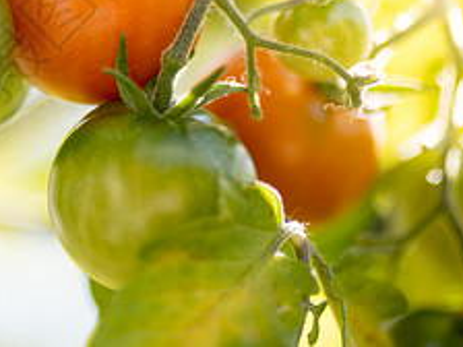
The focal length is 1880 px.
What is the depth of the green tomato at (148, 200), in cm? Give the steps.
Edge pixels: (60, 243), (232, 133)
True span ≈ 4.3 cm
Apparent span = sqrt((232 - 60)^2 + (243 - 133)^2) = 204 px
Depth = focal length * true span / apparent span = 1880 * 4.3 / 204 = 39.6 cm
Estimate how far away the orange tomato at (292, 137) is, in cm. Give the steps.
Edge pixels: (227, 96), (351, 207)
True span ≈ 4.2 cm
Apparent span = sqrt((351 - 227)^2 + (207 - 96)^2) = 166 px
Depth = focal length * true span / apparent span = 1880 * 4.2 / 166 = 47.6 cm
